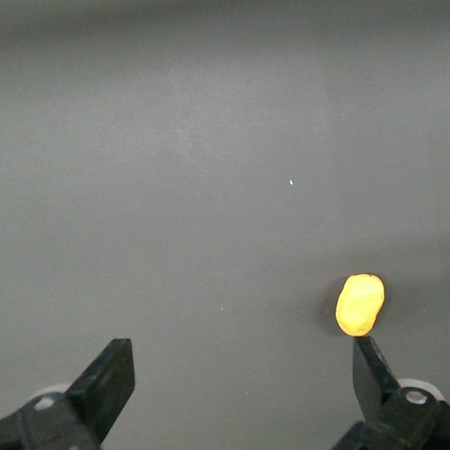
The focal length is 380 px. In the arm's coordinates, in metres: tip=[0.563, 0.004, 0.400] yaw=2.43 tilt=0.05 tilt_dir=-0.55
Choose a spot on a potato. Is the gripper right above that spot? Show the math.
Potato: pixel (359, 304)
Where the gripper would land: (275, 234)
Gap right in the picture ≈ 0.118 m
Gap up in the picture ≈ -0.096 m
Picture right, in the arm's axes = (cos(yaw), sin(yaw)) = (cos(2.43), sin(2.43)) = (-0.757, 0.653)
Picture up, in the arm's axes = (-sin(yaw), cos(yaw)) = (-0.653, -0.757)
Move = gap right × picture right + gap up × picture up = 0.118 × (-0.757, 0.653) + (-0.096) × (-0.653, -0.757) = (-0.027, 0.150) m
Goal = tip + move = (0.563, 0.004) + (-0.027, 0.150) = (0.536, 0.154) m
Distance to move = √((-0.027)² + 0.150²) = 0.152 m
Lined up (within 0.02 m)? 0.152 ≥ 0.02, so no
